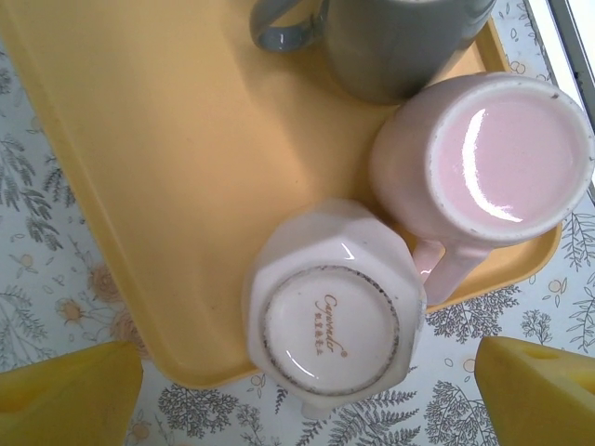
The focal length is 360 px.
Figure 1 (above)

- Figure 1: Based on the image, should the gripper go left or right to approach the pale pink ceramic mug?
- right
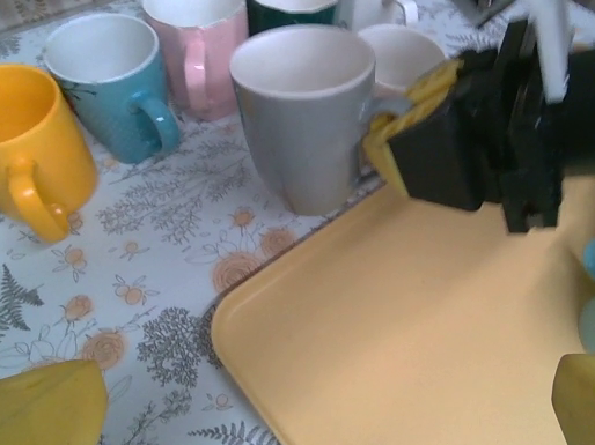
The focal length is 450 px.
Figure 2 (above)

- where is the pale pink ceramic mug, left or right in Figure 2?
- left
